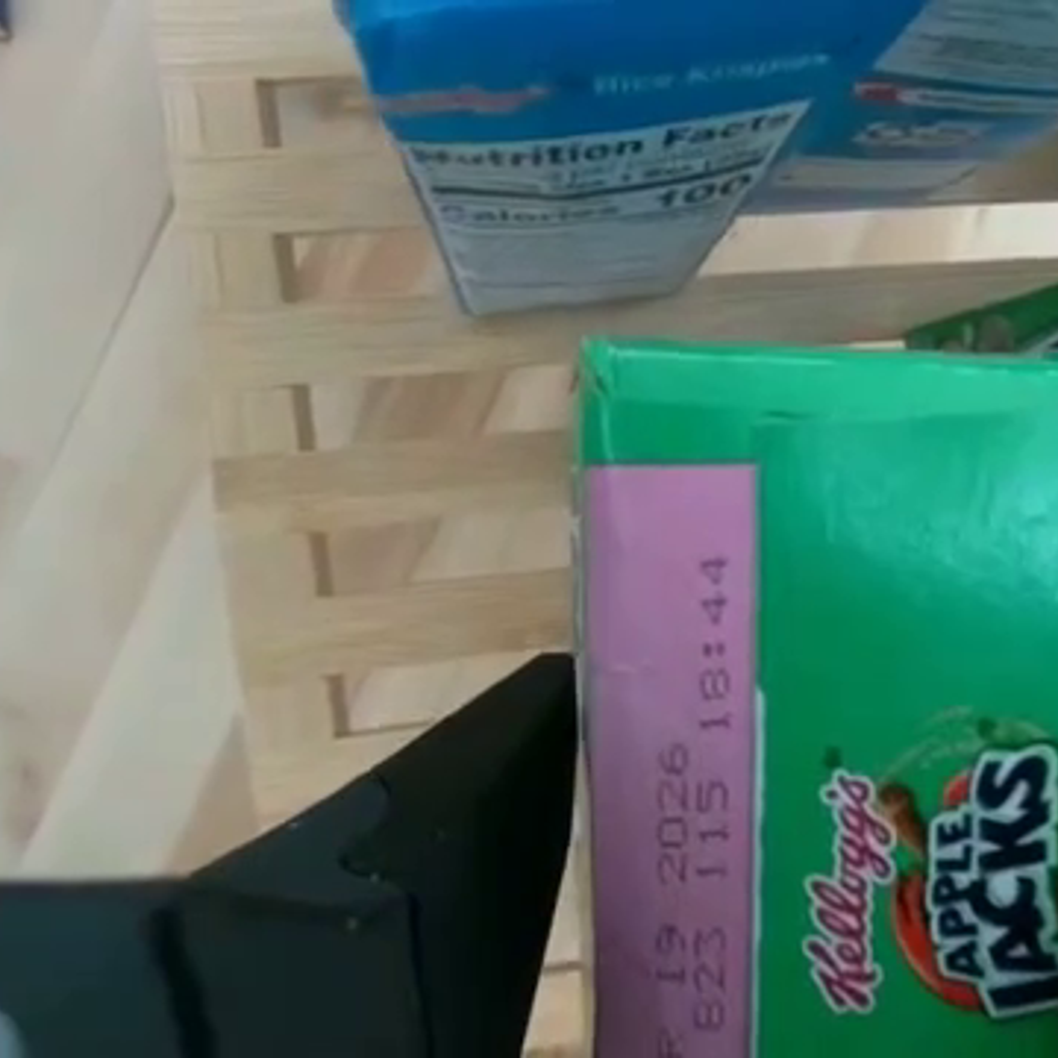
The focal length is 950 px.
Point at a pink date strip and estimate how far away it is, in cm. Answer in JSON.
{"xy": [671, 545], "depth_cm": 7.0}
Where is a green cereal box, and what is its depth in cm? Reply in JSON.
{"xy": [853, 509], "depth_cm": 6.9}
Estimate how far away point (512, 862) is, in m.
0.078
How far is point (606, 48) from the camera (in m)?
0.068
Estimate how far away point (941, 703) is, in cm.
7.1
